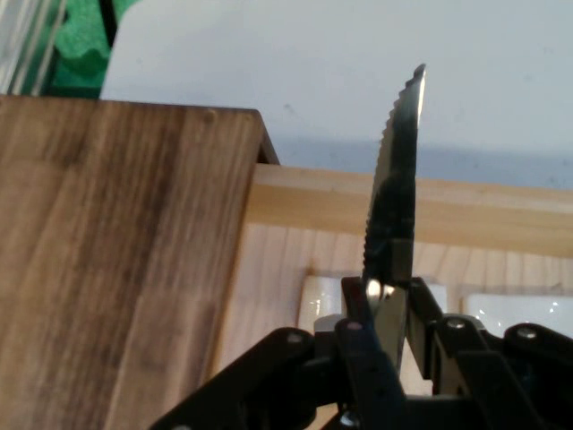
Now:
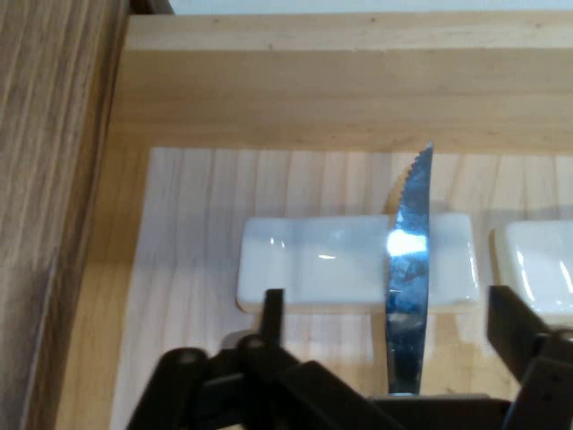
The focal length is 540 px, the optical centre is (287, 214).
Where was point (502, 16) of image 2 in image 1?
[461, 185]
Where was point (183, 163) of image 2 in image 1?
[267, 235]
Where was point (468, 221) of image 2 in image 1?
[445, 291]
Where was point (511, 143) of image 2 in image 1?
[477, 244]
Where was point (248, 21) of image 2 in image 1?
[321, 173]
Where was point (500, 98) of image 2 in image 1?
[463, 223]
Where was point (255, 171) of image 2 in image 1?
[313, 245]
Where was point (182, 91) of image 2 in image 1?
[277, 201]
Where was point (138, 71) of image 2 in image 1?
[255, 191]
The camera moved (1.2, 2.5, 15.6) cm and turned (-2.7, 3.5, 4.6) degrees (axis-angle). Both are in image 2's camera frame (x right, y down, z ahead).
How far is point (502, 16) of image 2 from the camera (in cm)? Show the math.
Same point in image 1: (461, 185)
Lens distortion: small
With the camera's turn undone = (461, 185) rotated by (2.7, -3.5, -4.6) degrees = (422, 148)
Shift in y = 148 − 16 = 132 px
Pixels from centre = 148 − 214 = -66 px
Depth = (focal length × move down − pixels from centre × move ahead) ÷ shift = (540 × 2.5 − (-66) × 15.6) ÷ 132 = (1350 − (-1029.6)) ÷ 132 = 2379.6 ÷ 132 = 18.0 cm
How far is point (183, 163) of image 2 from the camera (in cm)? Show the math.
Same point in image 1: (267, 235)
Lens distortion: small
With the camera's turn undone = (267, 235) rotated by (2.7, -3.5, -4.6) degrees = (235, 212)
Shift in x = 235 − 183 = 52 px
Pixels from centre = 235 − 287 = -52 px
Depth = (focal length × move right − pixels from centre × move ahead) ÷ shift = (540 × 1.2 − (-52) × 15.6) ÷ 52 = (648 − (-811.2)) ÷ 52 = 1459.2 ÷ 52 = 28.1 cm
